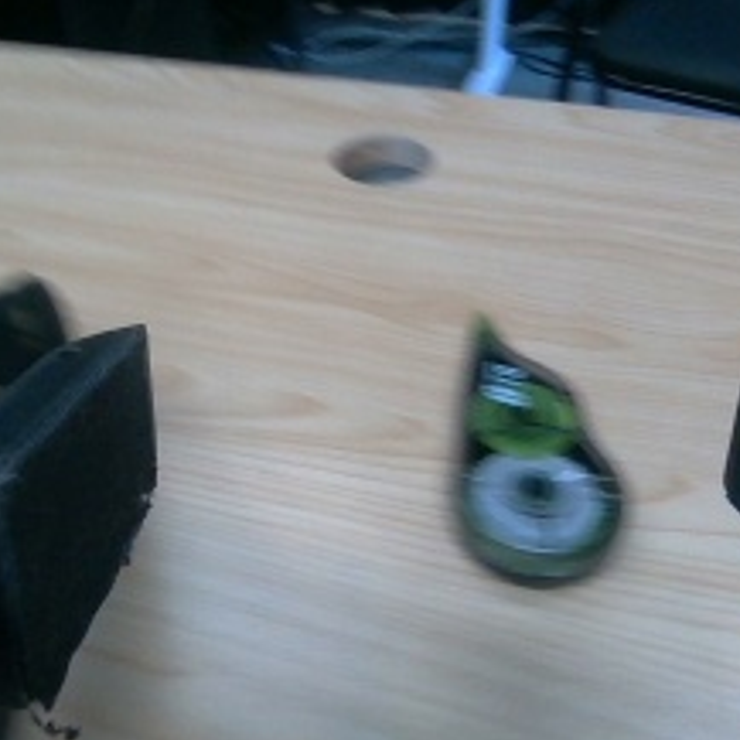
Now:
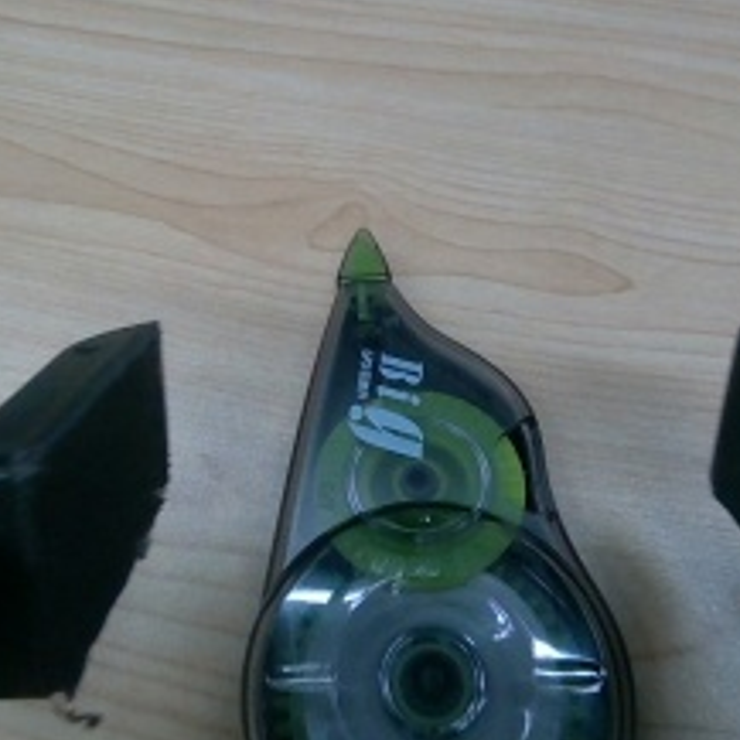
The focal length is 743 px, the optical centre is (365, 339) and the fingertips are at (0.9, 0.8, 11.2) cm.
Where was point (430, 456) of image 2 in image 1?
[536, 406]
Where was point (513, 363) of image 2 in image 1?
[568, 377]
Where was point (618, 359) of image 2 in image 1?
[623, 380]
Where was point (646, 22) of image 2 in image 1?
[627, 210]
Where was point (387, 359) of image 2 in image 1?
[504, 367]
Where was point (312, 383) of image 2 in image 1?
[463, 381]
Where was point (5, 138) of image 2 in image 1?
[265, 267]
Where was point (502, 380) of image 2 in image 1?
[565, 383]
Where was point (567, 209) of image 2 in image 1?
[586, 308]
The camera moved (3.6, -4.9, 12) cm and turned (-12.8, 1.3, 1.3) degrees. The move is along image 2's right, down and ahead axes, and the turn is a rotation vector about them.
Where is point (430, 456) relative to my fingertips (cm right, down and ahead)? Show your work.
Same point in image 1: (536, 406)
Lens distortion: small
Without the rotation = (536, 406) rotated by (12.8, -1.3, -1.3) degrees = (519, 236)
Shift in y = 236 − 456 = -220 px
Pixels from centre = 236 − 339 = -103 px
Depth = (focal length × move down − pixels from centre × move ahead) / shift = (743 × (-4.9) − (-103) × 12) / (-220) = (-3640.7 − (-1236)) / (-220) = -2404.7 / (-220) = 10.9 cm
Right of the camera = (x − centre x) × depth / focal length = (430 − 365) × 10.9 / 743 = 1.0 cm
Down from the camera = (y − centre y) × depth / focal length = (456 − 339) × 10.9 / 743 = 1.7 cm
From the fingertips = (right, down, depth) − fingertips = (1.0, 1.7, 10.9) − (0.9, 0.8, 11.2) = (0.1, 0.9, -0.3) cm
Is that point where the fingertips would close? yes
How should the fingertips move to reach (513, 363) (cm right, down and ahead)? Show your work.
Same point in image 1: (568, 377)
Lens distortion: small
Without the rotation = (568, 377) rotated by (12.8, -1.3, -1.3) degrees = (552, 205)
Shift in y = 205 − 363 = -158 px
Pixels from centre = 205 − 339 = -134 px
Depth = (focal length × move down − pixels from centre × move ahead) / shift = (743 × (-4.9) − (-134) × 12) / (-158) = (-3640.7 − (-1608)) / (-158) = -2032.7 / (-158) = 12.9 cm
Right of the camera = (x − centre x) × depth / focal length = (513 − 365) × 12.9 / 743 = 2.6 cm
Down from the camera = (y − centre y) × depth / focal length = (363 − 339) × 12.9 / 743 = 0.4 cm
From the fingertips = (right, down, depth) − fingertips = (2.6, 0.4, 12.9) − (0.9, 0.8, 11.2) = (1.7, -0.4, 1.7) cm
Is that point where the fingertips would close? no
